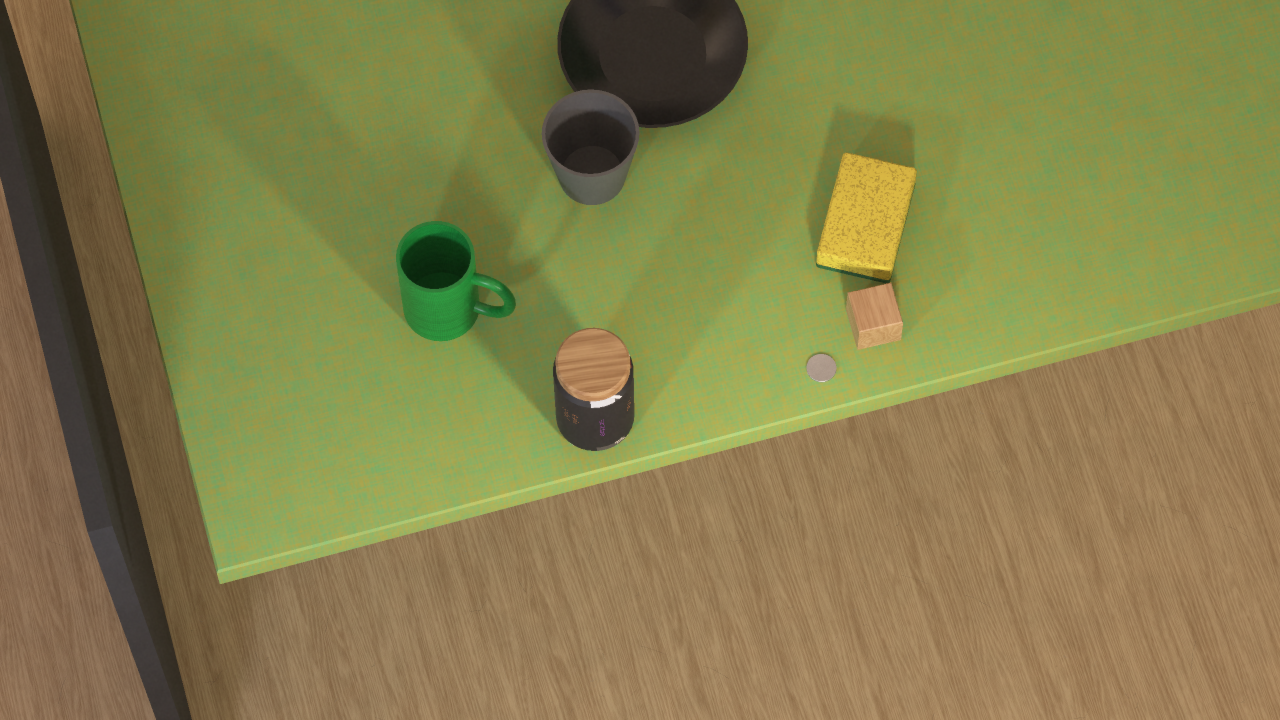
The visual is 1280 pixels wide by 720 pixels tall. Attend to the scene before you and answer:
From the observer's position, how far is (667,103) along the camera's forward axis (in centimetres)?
353.6

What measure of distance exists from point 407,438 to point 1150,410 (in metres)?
1.030

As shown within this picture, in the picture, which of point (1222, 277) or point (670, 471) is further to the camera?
point (670, 471)

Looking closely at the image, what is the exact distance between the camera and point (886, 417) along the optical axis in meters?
4.159

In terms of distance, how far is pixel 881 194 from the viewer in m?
3.476

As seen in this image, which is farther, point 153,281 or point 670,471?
point 670,471

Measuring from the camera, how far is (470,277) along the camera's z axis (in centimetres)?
337.9

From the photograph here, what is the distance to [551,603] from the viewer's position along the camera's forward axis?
408.1 centimetres

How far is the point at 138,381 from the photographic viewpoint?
13.714 feet

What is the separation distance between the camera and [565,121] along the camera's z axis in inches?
136.98

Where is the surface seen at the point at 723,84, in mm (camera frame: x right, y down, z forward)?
(72, -239, 3529)

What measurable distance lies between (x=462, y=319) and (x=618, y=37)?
312mm

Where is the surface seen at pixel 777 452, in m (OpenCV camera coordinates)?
(0.140, 0.094, 4.144)

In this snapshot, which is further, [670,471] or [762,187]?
[670,471]

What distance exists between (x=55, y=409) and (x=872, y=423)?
83.6 centimetres

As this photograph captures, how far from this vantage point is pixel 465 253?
341.4cm

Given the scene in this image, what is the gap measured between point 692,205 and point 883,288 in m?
0.191

